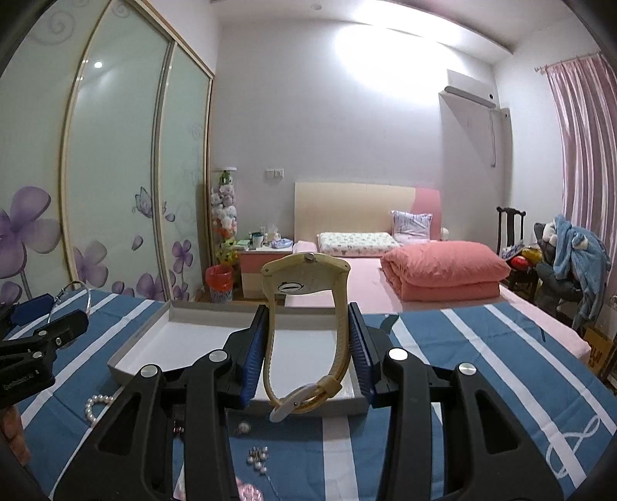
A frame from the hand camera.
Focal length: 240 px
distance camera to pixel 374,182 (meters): 2.16
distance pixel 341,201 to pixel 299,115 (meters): 0.94
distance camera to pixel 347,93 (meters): 1.96
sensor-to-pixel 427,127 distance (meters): 2.02
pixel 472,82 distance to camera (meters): 1.70
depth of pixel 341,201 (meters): 2.14
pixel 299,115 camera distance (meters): 2.01
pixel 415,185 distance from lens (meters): 2.16
